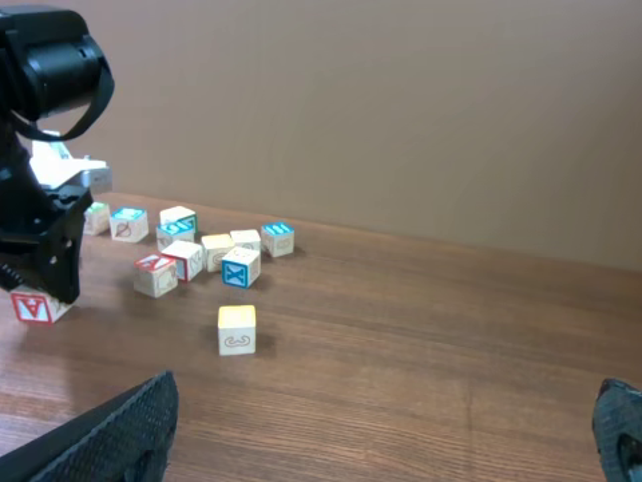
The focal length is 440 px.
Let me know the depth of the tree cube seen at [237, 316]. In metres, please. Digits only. 0.367
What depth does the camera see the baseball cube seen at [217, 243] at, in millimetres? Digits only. 480
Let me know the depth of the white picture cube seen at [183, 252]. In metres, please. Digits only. 0.450
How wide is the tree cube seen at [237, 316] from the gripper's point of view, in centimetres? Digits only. 2.9
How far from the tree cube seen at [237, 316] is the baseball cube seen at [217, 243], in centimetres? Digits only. 14.3
